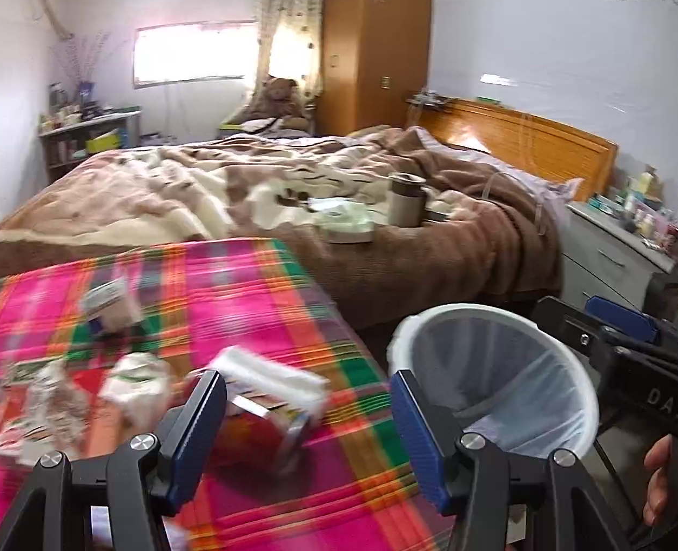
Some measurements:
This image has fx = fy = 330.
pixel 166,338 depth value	29 cm.
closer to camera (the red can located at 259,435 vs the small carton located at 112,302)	The red can.
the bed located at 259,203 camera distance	76 cm.
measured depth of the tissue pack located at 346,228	67 cm.
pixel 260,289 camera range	38 cm.
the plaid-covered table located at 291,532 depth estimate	16 cm.
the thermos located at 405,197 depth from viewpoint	77 cm.
